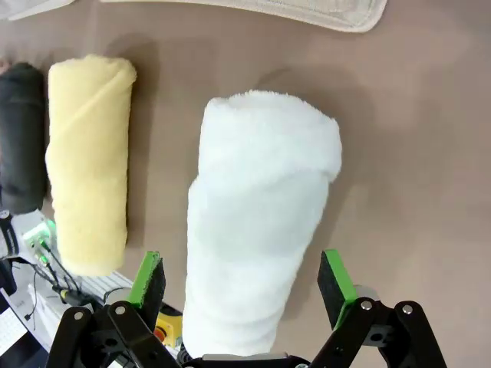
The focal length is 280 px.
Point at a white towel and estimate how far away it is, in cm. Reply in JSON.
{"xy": [257, 222], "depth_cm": 13.4}
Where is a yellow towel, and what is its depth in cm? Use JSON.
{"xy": [87, 164], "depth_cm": 20.1}
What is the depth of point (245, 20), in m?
0.18
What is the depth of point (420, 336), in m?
0.07
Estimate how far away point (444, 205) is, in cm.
16.5
